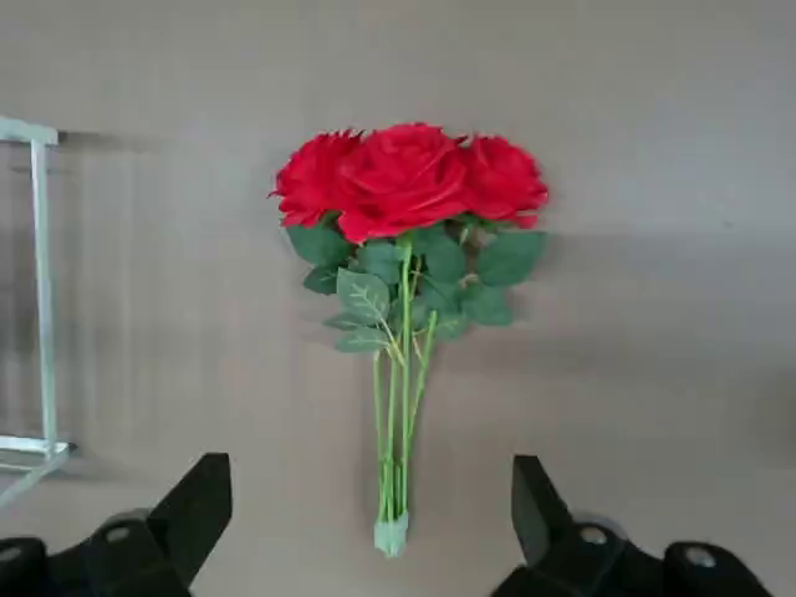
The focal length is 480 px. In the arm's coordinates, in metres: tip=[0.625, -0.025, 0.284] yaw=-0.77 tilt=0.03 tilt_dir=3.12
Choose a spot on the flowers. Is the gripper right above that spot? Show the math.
Flowers: at (404, 180)
Going straight down, the gripper lands at: (401, 320)
Offset right in the picture ≈ 0.005 m
Offset up in the picture ≈ 0.109 m
Picture right, in the arm's axes = (cos(yaw), sin(yaw)) = (cos(-0.77), sin(-0.77)) = (0.718, -0.696)
Picture up, in the arm's axes = (-sin(yaw), cos(yaw)) = (0.696, 0.718)
Move = offset right × picture right + offset up × picture up = 0.005 × (0.718, -0.696) + 0.109 × (0.696, 0.718) = (0.079, 0.075) m
Goal = tip + move = (0.625, -0.025) + (0.079, 0.075) = (0.704, 0.050) m
Distance to move = √(0.079² + 0.075²) = 0.109 m
Lined up (within 0.02 m)? 0.109 ≥ 0.02, so no
